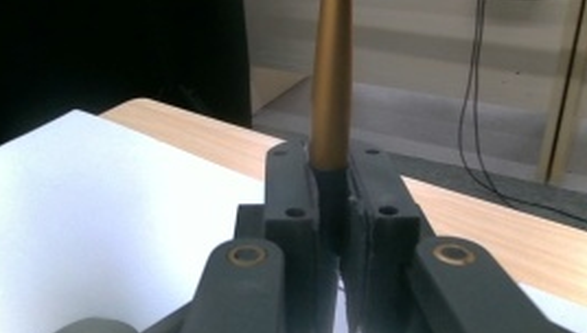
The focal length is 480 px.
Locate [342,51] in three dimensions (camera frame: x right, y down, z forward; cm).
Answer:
(0.9, -2.2, 9.1)

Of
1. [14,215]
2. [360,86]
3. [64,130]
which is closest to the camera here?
[14,215]

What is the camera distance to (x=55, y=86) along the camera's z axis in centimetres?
140.8

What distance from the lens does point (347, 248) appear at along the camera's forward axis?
92mm

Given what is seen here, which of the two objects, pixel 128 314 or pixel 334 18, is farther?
pixel 128 314

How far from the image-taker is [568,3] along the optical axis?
3.970 feet

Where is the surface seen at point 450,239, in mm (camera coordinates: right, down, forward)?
(24, 11, 75)

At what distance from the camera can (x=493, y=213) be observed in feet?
1.41

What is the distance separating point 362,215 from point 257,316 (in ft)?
0.10

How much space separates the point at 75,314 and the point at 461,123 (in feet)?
4.67

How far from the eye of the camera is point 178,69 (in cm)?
165.4

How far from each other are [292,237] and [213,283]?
1.9 centimetres

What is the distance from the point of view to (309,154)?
0.338 feet

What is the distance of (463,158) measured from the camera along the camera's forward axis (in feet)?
5.34

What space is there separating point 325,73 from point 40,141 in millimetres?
605

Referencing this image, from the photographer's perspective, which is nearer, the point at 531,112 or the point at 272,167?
the point at 272,167

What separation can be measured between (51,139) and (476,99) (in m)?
1.26

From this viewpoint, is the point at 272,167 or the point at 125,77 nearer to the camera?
the point at 272,167

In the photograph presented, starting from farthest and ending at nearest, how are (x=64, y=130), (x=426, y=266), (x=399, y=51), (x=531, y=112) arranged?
(x=399, y=51) → (x=531, y=112) → (x=64, y=130) → (x=426, y=266)

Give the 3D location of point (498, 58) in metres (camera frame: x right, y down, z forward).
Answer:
(0.595, -0.316, 1.384)

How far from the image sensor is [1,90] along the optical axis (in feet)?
4.17

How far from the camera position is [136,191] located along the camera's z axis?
0.48 m

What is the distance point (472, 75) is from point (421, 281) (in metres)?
1.51
